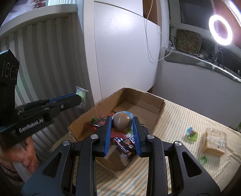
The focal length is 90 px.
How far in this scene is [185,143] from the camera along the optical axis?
19.4 centimetres

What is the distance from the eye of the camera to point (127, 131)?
11.4 cm

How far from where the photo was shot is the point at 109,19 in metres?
0.226

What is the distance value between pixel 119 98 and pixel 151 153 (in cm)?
28.4

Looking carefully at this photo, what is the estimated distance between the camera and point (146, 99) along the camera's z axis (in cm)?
31.6

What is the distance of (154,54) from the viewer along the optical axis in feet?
1.909

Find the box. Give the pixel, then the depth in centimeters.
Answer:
(158, 108), 29.7 centimeters

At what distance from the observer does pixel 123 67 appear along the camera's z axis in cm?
37.8

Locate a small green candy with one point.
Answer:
(203, 159)

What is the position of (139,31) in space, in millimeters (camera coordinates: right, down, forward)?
(86, -310, 364)

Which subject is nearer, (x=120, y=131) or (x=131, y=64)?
(x=120, y=131)

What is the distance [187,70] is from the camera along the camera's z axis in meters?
0.567

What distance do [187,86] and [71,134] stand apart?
80.1cm

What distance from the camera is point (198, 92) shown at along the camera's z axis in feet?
1.831

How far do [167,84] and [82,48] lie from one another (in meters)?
0.728

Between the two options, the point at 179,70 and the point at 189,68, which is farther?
the point at 179,70

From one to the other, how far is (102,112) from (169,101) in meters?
0.276

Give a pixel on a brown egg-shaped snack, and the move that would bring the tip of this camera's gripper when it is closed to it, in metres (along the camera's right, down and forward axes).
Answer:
[121, 120], offset (-0.001, -0.005, -0.018)

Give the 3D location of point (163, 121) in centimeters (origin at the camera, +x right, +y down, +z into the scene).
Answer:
(14.2, 8.6, 27.9)

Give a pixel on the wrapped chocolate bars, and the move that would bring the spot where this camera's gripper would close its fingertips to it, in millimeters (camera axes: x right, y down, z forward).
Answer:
[125,143], offset (8, 68, 55)

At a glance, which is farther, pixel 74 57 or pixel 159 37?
pixel 159 37

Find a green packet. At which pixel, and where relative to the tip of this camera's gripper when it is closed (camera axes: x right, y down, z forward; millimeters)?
(191, 134), offset (212, 81, 72)

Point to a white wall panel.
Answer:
[120, 52]
